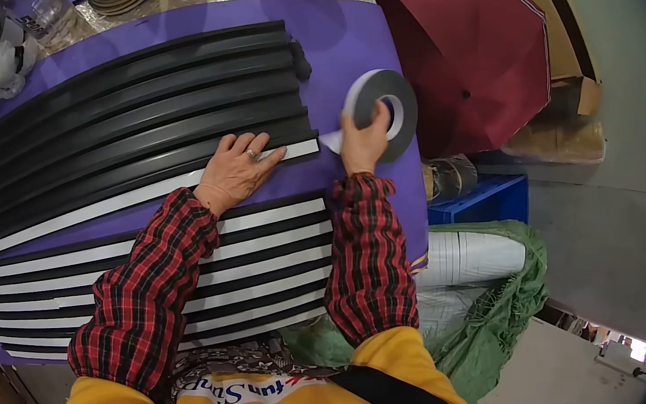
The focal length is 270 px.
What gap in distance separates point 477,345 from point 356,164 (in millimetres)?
685

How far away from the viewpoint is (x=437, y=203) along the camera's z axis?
42.70 inches

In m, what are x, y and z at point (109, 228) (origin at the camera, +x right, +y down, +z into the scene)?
(-0.321, 0.044, 0.318)

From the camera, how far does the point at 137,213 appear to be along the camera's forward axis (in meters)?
0.340

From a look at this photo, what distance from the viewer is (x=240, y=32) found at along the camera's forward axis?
354 mm

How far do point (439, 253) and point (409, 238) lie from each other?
283mm

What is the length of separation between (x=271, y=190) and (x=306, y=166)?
0.072 metres

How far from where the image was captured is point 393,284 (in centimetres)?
33.4

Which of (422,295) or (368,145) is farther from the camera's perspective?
(422,295)

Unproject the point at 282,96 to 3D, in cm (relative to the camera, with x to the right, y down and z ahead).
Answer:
(-6.1, -16.6, 40.2)

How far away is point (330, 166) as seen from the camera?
0.460 metres

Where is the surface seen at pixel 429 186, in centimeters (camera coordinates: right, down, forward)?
(44.4, -5.9, 107.0)

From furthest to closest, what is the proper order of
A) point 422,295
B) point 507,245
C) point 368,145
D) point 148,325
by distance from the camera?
1. point 422,295
2. point 507,245
3. point 368,145
4. point 148,325

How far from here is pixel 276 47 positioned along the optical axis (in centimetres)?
38.1

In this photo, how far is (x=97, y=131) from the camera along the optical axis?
0.297m

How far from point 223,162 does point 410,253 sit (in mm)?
420

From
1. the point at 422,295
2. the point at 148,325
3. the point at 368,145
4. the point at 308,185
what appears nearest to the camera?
the point at 148,325

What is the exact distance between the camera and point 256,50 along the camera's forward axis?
0.370m

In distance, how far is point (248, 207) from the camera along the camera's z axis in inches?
16.34

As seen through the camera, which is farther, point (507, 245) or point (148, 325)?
point (507, 245)

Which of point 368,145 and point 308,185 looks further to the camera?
point 308,185

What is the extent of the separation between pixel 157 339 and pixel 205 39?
1.346 feet

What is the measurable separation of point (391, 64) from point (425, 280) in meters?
0.618
